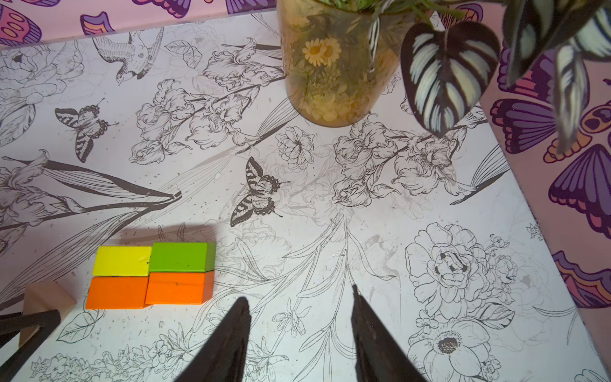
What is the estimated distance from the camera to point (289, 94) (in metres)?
0.32

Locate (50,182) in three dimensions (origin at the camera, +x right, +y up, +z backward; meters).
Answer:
(-0.334, 0.005, -0.286)

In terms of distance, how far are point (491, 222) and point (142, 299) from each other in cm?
43.3

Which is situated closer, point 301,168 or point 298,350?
point 298,350

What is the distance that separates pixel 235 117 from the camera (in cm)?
31.8

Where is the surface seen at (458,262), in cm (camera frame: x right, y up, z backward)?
(20.2, -9.0, -27.3)

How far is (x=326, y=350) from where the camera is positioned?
245mm

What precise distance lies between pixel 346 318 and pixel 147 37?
1.622 feet

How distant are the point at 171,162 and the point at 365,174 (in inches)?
10.66

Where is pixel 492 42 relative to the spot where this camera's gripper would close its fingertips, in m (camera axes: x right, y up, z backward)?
(0.112, 0.129, -0.030)

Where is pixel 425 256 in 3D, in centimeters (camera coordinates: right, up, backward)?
(16.0, -8.2, -27.4)

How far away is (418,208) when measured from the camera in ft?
0.95

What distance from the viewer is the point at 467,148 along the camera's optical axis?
314 mm

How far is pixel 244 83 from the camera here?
1.098 feet

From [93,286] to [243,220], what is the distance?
16.6 cm

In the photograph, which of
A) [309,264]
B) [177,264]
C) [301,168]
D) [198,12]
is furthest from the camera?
[198,12]

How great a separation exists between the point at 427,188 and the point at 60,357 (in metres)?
0.48

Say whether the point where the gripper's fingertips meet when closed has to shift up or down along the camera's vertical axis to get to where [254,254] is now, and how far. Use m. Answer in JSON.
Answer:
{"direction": "down", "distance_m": 0.029}

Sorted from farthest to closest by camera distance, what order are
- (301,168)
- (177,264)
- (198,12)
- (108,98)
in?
(198,12) > (108,98) > (301,168) > (177,264)

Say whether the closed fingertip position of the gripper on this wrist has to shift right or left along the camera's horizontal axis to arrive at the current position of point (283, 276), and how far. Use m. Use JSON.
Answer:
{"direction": "left", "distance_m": 0.021}

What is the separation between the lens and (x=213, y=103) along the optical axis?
1.063ft

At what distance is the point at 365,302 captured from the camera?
92 mm

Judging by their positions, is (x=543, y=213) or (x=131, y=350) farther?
(x=543, y=213)

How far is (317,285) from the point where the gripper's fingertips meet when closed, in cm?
17.9

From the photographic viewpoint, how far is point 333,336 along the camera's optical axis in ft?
0.81

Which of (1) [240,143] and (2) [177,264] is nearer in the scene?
(2) [177,264]

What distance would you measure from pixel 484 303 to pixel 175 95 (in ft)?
1.62
